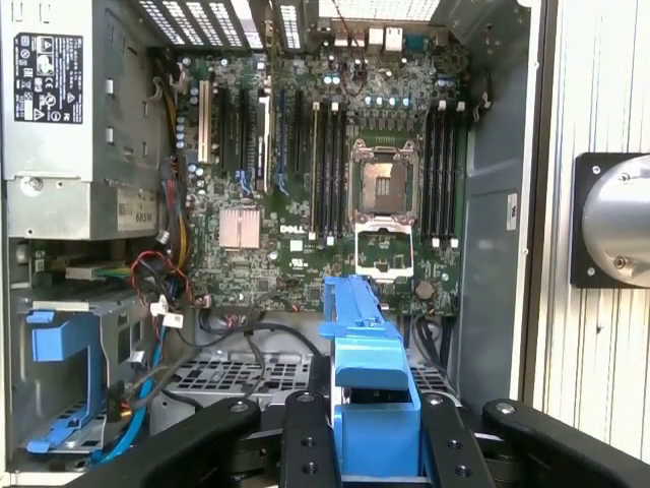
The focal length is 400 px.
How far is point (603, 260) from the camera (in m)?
0.467
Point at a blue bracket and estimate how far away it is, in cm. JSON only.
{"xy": [55, 345], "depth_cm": 32.0}
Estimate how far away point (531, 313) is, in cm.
31.2
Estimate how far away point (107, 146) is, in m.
0.321
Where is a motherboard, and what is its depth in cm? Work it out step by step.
Pixel: (321, 157)
Opposite edges: (187, 171), (463, 179)
Span in the image = √((463 − 187)² + (179 − 171)²) = 276 px
True span ≈ 30.8 cm
Depth = focal length × true span / span in the image = 400 × 30.8 / 276 = 44.6 cm
